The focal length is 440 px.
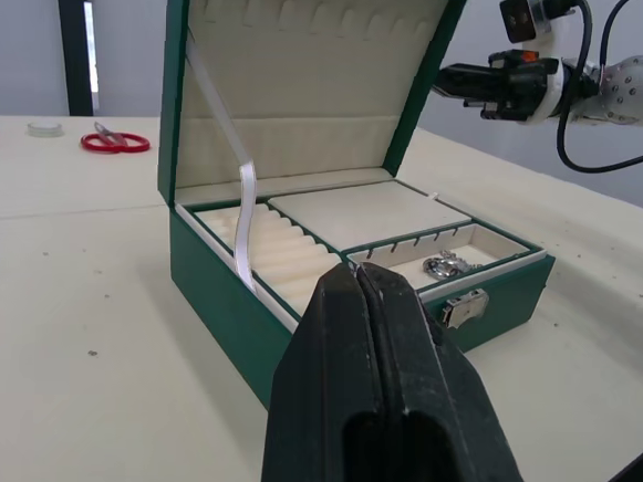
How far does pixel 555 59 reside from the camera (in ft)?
1.22

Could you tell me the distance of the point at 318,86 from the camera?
338 mm

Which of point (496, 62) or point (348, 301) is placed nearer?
point (348, 301)

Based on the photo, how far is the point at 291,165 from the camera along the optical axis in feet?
1.22

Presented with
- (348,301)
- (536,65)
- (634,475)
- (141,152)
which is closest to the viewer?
(348,301)

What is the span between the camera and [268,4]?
274mm

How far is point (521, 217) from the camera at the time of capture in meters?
0.57

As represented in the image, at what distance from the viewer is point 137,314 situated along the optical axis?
0.30 meters

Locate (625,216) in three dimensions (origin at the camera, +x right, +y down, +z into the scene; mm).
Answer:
(443, -36, 631)

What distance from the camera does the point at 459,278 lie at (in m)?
0.26

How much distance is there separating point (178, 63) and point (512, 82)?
0.937ft

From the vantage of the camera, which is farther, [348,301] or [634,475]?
[634,475]

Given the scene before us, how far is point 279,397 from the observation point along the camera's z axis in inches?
2.56

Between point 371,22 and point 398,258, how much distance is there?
0.581 ft

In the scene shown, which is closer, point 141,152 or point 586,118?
point 586,118

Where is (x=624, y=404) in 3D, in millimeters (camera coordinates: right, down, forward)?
(190, 103, 273)

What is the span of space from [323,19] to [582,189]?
60.5 cm

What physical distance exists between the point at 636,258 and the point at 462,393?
543mm

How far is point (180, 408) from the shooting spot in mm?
230

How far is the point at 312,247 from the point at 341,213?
6.3 cm

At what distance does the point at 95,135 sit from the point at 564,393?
626 mm

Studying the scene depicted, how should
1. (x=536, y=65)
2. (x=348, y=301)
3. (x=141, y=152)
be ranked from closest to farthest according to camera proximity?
(x=348, y=301) < (x=536, y=65) < (x=141, y=152)

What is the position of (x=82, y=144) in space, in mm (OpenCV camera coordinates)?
(-321, -130, 577)
